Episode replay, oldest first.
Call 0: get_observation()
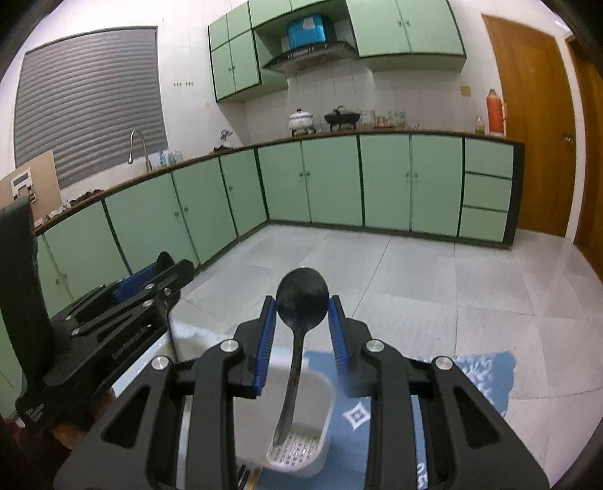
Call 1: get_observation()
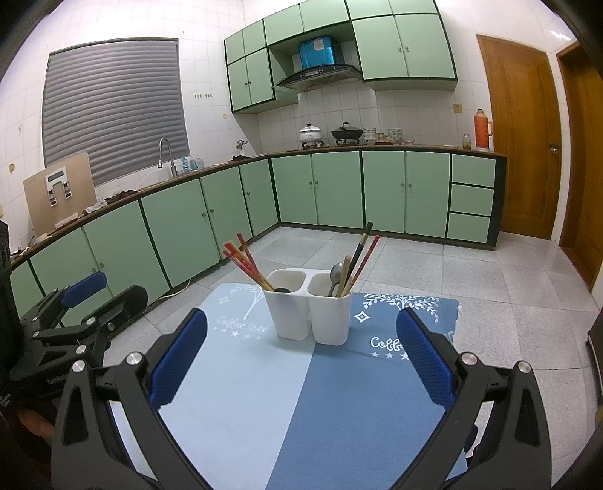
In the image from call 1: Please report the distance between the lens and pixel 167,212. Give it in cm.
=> 137 centimetres.
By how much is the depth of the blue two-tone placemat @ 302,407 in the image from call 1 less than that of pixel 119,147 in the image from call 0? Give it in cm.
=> 99 centimetres.
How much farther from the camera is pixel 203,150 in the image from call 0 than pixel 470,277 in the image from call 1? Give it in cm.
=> 77 centimetres.
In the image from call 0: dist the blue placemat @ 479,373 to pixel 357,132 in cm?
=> 156 centimetres.
